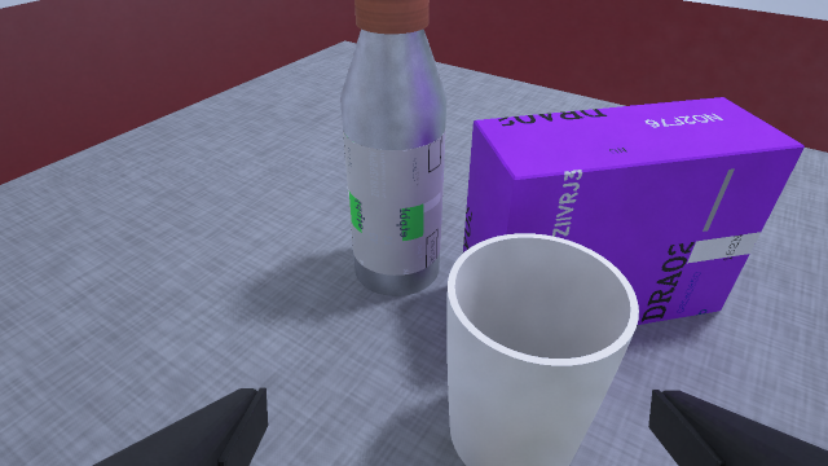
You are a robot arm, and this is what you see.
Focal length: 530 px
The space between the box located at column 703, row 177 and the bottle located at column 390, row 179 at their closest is 0.5 in.
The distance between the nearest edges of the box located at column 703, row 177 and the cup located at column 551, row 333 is 0.4 in.
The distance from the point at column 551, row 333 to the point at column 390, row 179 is 3.8 in.
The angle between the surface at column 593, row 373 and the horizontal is 88 deg.
